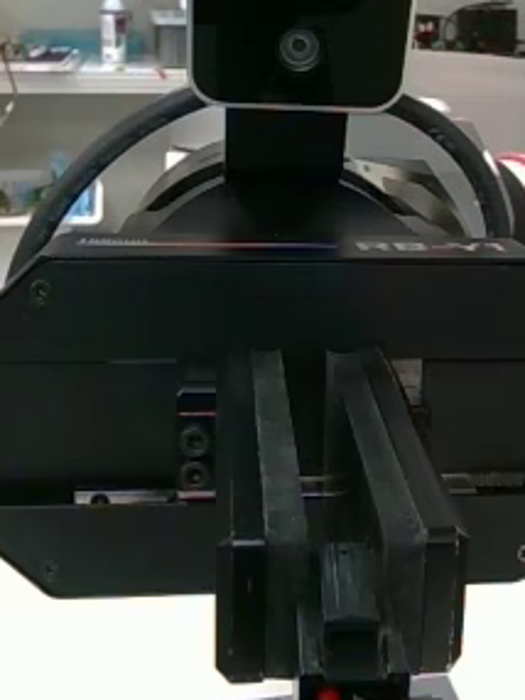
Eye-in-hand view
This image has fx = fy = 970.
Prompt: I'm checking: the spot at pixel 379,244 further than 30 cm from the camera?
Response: nope

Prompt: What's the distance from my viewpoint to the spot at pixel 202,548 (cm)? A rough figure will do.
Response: Approximately 17 cm.

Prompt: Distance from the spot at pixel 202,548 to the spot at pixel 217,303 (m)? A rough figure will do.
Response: Roughly 0.04 m in a straight line.

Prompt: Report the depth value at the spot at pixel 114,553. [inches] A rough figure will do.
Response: The camera is 7 in from the spot at pixel 114,553.

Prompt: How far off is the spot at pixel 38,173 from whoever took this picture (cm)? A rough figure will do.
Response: About 262 cm.

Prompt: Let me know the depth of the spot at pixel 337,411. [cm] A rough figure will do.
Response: 14 cm, roughly.

